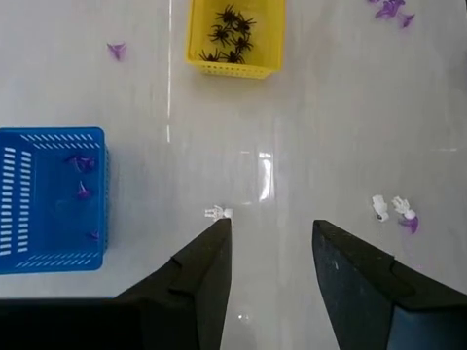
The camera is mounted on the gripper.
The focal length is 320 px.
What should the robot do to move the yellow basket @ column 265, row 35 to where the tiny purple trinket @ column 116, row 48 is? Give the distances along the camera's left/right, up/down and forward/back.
195 mm left, 23 mm down, 15 mm back
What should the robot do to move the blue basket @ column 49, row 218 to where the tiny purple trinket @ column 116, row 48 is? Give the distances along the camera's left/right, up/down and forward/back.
68 mm right, 218 mm up, 32 mm forward
